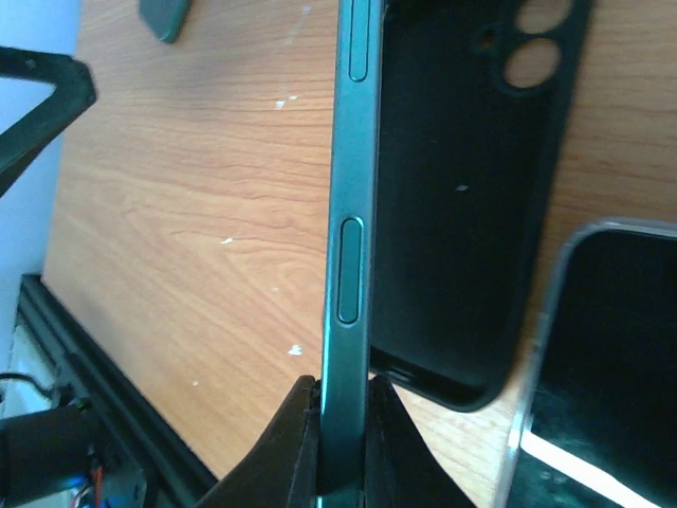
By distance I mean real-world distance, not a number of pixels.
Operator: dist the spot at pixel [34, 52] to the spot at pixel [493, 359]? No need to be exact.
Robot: About 20 cm
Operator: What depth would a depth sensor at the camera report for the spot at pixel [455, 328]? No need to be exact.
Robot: About 14 cm
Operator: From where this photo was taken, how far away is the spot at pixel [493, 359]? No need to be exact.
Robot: About 14 cm
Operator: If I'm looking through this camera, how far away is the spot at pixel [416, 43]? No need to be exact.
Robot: About 16 cm
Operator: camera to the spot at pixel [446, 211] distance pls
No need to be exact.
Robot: About 15 cm
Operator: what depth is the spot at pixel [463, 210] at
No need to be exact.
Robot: About 14 cm
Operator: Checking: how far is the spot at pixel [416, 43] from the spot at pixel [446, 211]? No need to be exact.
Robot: About 7 cm
